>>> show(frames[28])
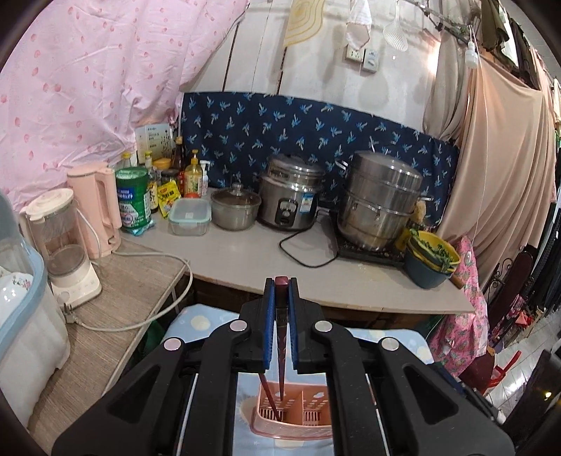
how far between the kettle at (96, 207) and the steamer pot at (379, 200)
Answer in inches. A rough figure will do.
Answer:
32
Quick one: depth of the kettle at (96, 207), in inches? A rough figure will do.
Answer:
15
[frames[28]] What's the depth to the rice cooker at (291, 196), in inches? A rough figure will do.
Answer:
29
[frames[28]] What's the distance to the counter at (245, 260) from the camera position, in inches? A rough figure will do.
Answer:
25
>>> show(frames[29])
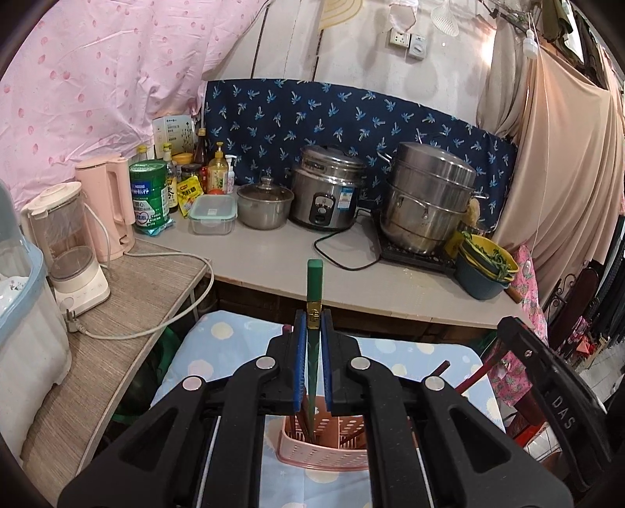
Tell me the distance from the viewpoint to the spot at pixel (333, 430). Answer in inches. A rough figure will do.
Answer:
9
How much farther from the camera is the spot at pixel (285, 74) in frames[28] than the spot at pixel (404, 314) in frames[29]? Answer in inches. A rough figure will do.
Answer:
13
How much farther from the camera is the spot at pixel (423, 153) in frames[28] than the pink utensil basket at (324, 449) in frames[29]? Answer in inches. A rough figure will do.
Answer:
27
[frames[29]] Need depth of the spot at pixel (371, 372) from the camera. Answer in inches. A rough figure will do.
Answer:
3
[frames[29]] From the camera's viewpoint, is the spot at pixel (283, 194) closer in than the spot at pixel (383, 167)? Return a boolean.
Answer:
True
